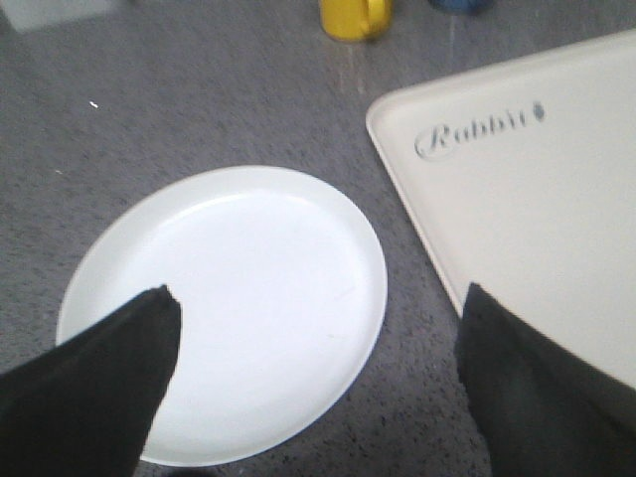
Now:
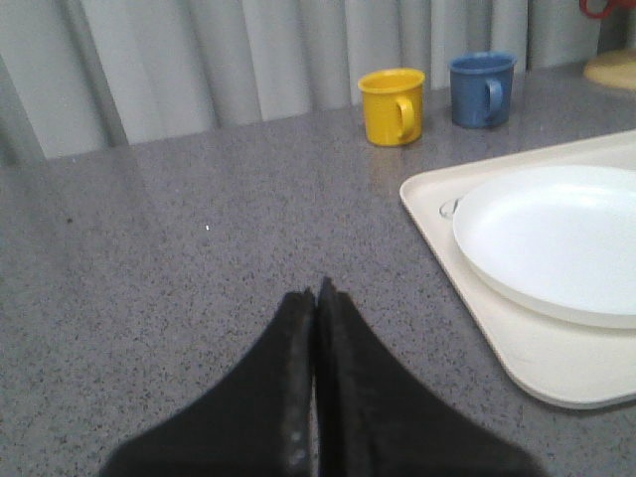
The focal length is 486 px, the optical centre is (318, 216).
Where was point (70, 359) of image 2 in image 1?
out of view
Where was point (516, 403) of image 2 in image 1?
hidden
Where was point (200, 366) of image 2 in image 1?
hidden
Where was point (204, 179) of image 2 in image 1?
[116, 91]
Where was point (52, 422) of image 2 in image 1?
out of view
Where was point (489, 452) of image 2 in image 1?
on the gripper
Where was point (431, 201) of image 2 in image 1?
[405, 132]
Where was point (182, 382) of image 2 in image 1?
hidden
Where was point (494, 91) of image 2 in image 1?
out of view
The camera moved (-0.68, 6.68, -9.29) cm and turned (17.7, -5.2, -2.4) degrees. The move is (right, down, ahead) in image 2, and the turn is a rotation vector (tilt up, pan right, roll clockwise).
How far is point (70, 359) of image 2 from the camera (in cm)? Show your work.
Match in image 1: out of view, so can't triangulate
Depth ≈ 34.0 cm
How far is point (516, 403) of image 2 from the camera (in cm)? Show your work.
Match in image 1: hidden, so can't triangulate
Depth ≈ 26.0 cm
